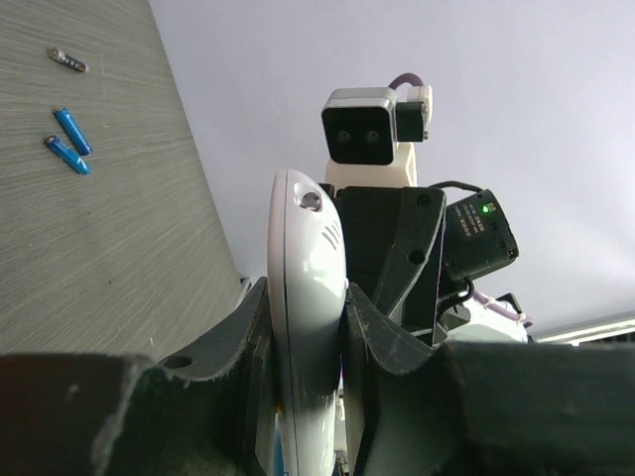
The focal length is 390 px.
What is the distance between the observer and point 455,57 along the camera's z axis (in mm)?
688

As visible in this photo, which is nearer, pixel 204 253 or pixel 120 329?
pixel 120 329

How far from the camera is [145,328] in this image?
0.395 m

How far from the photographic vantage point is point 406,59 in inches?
27.10

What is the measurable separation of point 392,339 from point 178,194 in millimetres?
529

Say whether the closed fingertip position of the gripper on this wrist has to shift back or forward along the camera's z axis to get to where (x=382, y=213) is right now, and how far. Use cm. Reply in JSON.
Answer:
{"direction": "forward", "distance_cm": 7.0}

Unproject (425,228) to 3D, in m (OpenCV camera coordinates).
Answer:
(0.054, -0.006, 0.199)

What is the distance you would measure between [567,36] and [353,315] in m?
0.806

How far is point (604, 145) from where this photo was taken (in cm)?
73.1

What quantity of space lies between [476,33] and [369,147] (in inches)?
23.29

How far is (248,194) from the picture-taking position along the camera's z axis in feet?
2.461

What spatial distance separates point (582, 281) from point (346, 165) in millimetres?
803

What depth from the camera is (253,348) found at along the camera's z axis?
3.31 inches

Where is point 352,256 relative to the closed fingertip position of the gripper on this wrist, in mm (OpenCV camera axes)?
(22, -9, 69)

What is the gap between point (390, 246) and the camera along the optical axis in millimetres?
207

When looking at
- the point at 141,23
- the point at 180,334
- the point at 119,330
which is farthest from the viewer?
the point at 141,23

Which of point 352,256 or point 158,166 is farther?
point 158,166

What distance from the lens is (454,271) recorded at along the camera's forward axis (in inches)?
11.30

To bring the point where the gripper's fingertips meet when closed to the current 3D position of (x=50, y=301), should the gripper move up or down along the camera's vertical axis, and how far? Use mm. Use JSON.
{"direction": "down", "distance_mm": 27}

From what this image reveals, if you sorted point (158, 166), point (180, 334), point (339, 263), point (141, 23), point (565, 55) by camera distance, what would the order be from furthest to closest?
1. point (565, 55)
2. point (141, 23)
3. point (158, 166)
4. point (180, 334)
5. point (339, 263)

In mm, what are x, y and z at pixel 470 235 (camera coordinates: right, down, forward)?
(108, -3, 275)

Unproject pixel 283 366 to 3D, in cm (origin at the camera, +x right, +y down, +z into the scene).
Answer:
(-0.9, 3.3, 10.0)

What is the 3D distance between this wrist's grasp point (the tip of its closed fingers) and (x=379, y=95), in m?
0.129

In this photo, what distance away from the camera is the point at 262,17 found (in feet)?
2.184

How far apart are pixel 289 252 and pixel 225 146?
67.5 cm

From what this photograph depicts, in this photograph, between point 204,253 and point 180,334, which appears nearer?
point 180,334

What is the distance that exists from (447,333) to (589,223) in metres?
0.596
